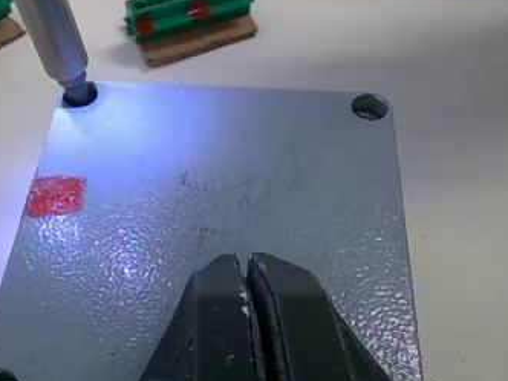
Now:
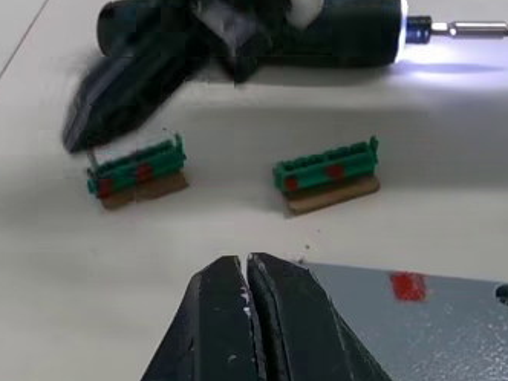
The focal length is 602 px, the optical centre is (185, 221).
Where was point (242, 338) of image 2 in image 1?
on the gripper
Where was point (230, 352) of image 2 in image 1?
on the gripper
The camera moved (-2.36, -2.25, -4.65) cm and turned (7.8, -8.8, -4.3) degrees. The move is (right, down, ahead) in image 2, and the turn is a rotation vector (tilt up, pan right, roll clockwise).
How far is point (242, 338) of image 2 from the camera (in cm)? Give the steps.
Match in image 1: it moves with the camera, so can't triangulate
Depth by eye ~ 7.1 cm
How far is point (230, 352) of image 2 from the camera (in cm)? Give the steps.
Match in image 1: it moves with the camera, so can't triangulate
Depth by eye ~ 6.9 cm
